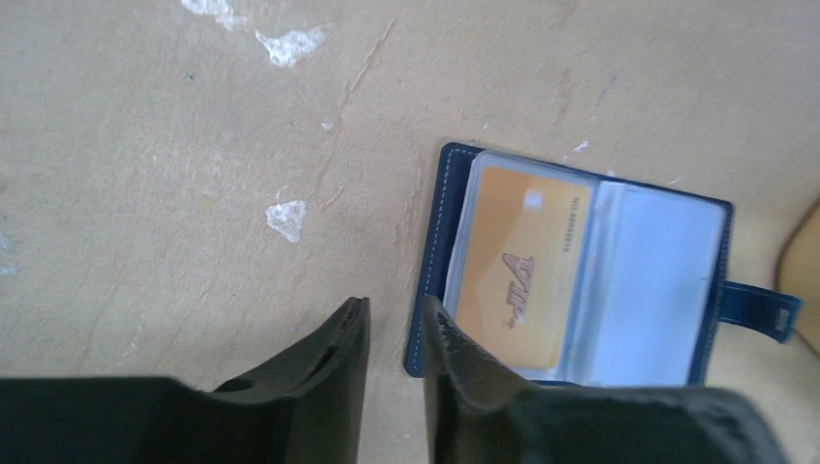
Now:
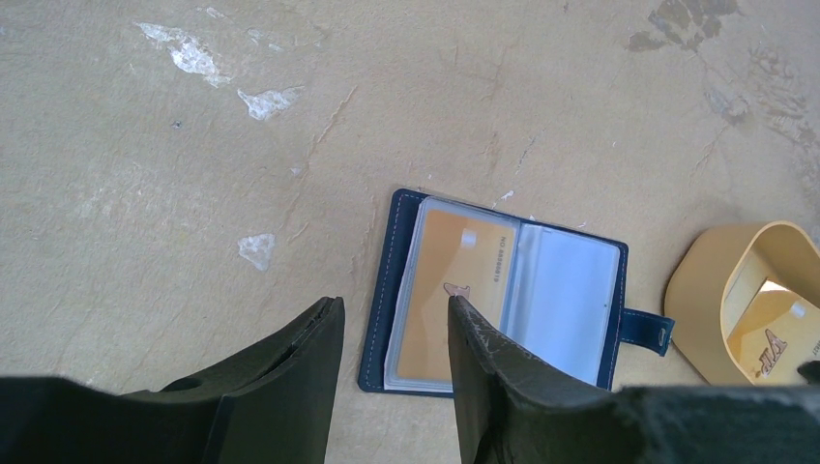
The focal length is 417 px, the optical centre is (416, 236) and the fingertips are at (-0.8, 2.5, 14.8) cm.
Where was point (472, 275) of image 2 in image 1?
[537, 245]
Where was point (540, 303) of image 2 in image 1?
[620, 277]
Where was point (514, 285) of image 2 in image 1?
[589, 255]
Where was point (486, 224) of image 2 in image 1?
[555, 183]
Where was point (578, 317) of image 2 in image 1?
[668, 293]
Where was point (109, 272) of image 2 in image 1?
[131, 246]
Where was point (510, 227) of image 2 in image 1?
[584, 186]
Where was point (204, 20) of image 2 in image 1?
out of view
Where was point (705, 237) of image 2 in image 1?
out of view
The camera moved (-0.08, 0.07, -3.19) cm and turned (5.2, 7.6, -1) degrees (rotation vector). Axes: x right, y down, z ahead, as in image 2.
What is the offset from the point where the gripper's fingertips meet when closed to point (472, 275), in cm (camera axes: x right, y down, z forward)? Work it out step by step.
Same point in image 1: (537, 245)
Lens distortion: small
Corrected for the turn = (537, 245) rotated by (-5.2, -7.6, 1) degrees = (479, 284)
Parallax in y = 284 - 275 = 9 px, too small to triangulate
Estimated depth ~ 21.9 cm
Right of the camera = (x - centre x) * depth / focal length = (472 - 416) * 21.9 / 417 = 2.9 cm
Down from the camera = (y - centre y) * depth / focal length = (275 - 236) * 21.9 / 417 = 2.0 cm
Offset = (right, down, depth) - fingertips = (2.9, 2.0, 21.9) - (-0.8, 2.5, 14.8) = (3.7, -0.5, 7.1) cm
Between the fingers? no
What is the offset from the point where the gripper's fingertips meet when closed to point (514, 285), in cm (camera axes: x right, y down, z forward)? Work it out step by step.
Same point in image 1: (589, 255)
Lens distortion: small
Corrected for the turn = (589, 255) rotated by (-5.2, -7.6, 1) degrees = (528, 294)
Parallax in x = 528 - 514 = 14 px
Pixels from centre = 528 - 416 = 112 px
Depth = (focal length * move right - pixels from centre * move ahead) / parallax = (417 * (-0.08) - 112 * (-3.19)) / 14 = (-33.36 - (-357.28)) / 14 = 323.92 / 14 = 23.1 cm
Right of the camera = (x - centre x) * depth / focal length = (514 - 416) * 23.1 / 417 = 5.4 cm
Down from the camera = (y - centre y) * depth / focal length = (285 - 236) * 23.1 / 417 = 2.7 cm
Offset = (right, down, depth) - fingertips = (5.4, 2.7, 23.1) - (-0.8, 2.5, 14.8) = (6.2, 0.2, 8.3) cm
Between the fingers? no
